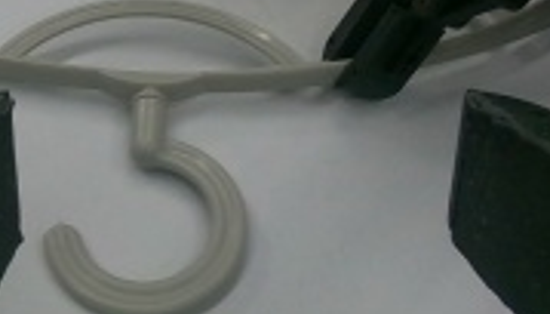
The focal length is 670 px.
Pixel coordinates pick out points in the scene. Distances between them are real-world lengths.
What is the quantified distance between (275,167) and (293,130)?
0.021 meters

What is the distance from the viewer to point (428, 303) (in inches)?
8.80

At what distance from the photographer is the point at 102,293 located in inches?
7.95

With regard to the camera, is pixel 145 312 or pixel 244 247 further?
pixel 244 247

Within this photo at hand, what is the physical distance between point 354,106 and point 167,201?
9.0cm

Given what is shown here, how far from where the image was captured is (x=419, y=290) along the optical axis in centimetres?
22.5

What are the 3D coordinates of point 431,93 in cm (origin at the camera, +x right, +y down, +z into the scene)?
(6.4, -2.7, 28.7)

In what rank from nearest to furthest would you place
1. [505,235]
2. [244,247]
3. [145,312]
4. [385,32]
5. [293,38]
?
[505,235] < [145,312] < [244,247] < [385,32] < [293,38]

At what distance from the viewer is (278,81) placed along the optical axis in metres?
0.265

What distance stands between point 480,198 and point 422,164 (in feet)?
0.535

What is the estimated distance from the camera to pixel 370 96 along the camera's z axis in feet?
0.900

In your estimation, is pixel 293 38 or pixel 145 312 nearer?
pixel 145 312

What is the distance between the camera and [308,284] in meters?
0.219

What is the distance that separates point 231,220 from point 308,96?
70mm

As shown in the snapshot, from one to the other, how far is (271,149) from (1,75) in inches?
4.33

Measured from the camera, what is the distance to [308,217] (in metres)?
0.236

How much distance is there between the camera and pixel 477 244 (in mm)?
101

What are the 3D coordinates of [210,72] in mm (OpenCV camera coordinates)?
(-26, -33, 261)

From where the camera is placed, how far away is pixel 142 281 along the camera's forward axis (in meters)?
0.208

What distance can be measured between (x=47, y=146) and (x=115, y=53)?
5.5 cm

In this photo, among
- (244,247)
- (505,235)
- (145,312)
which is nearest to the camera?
(505,235)

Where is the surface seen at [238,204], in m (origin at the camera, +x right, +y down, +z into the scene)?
(-0.013, 0.016, 0.231)
